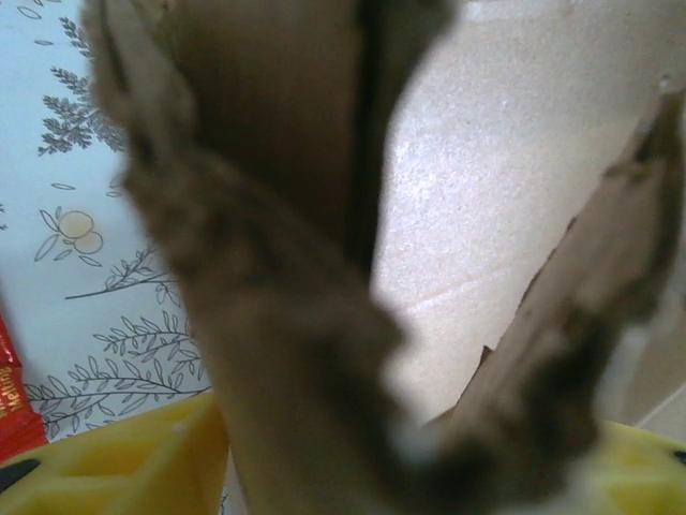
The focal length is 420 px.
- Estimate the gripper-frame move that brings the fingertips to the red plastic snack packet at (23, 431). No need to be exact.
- 9 cm left, 2 cm down and 1 cm forward.
